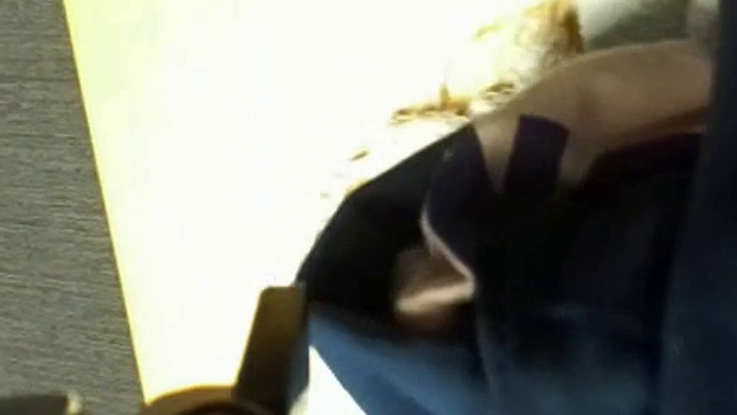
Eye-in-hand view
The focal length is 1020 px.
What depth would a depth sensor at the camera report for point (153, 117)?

341 millimetres.

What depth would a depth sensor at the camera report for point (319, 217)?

332 millimetres.

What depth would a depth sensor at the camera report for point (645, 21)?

239 millimetres.

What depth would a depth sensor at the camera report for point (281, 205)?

335 millimetres.

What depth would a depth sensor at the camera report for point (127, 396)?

1524 millimetres.

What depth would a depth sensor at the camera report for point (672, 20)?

234 millimetres.

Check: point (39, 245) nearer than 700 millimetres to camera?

No.

